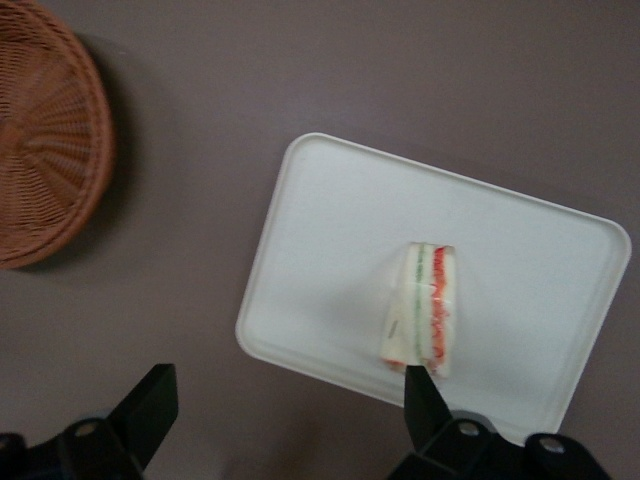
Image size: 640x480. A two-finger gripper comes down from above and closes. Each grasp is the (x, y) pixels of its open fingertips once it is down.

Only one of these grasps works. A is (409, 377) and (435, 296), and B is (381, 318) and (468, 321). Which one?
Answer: B

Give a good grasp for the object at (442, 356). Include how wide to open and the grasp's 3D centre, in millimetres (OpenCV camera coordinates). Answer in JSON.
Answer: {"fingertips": [[382, 313], [466, 327]], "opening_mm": 83, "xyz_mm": [101, 75, 386]}

